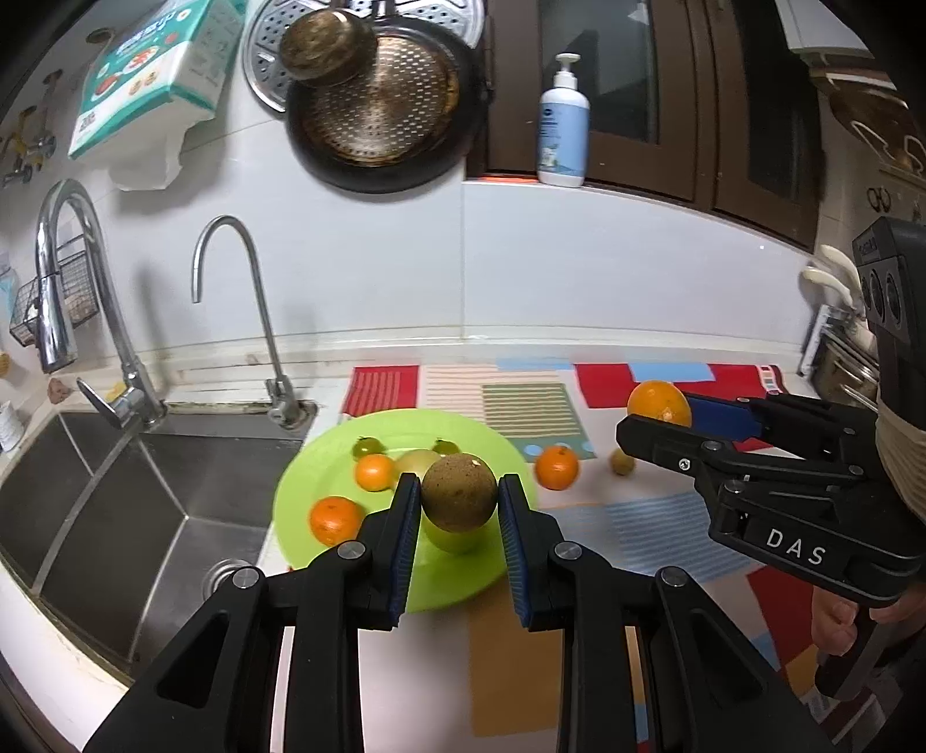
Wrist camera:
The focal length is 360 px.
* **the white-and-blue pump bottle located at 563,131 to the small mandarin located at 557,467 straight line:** 37.8 cm
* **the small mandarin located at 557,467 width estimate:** 4.2 cm
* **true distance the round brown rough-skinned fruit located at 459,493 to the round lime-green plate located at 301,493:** 22.2 cm
